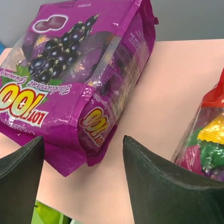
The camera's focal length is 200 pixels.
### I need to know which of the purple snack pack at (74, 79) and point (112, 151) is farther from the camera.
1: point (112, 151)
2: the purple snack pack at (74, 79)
1: point (112, 151)

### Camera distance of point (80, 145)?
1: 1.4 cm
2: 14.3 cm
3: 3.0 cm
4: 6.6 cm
2: 14.3 cm

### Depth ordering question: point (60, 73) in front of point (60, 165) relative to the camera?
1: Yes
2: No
2: No

